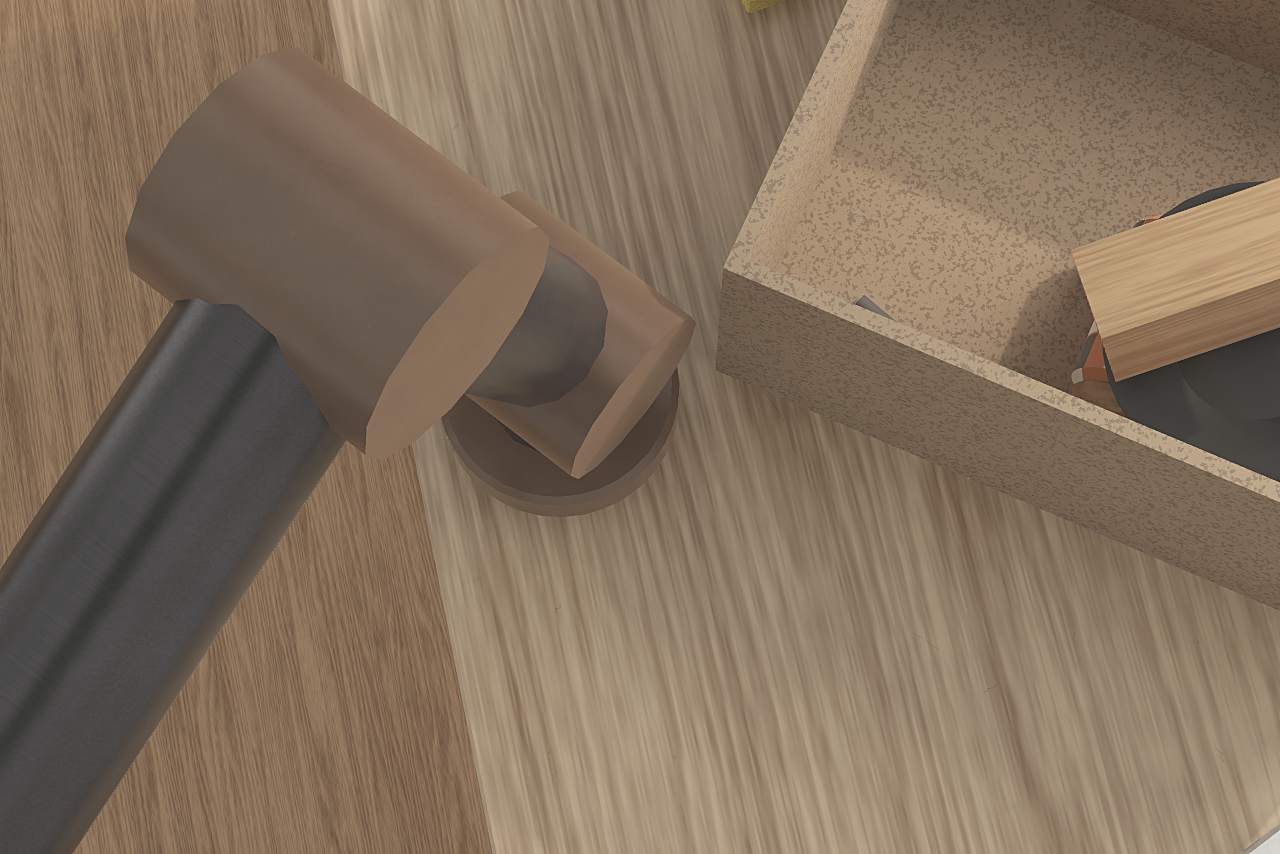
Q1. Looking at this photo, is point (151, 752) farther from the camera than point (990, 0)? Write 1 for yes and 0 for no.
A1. 1

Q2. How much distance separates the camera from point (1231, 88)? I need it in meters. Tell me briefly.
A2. Estimated at 1.24m.

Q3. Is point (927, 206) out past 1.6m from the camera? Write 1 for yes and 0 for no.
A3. 0

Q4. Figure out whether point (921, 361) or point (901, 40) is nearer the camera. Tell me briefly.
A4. That's point (921, 361).

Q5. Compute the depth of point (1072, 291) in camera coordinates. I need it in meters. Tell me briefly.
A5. Maybe 1.21m.

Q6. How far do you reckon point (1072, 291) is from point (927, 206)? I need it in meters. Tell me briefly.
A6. Roughly 0.09m in a straight line.

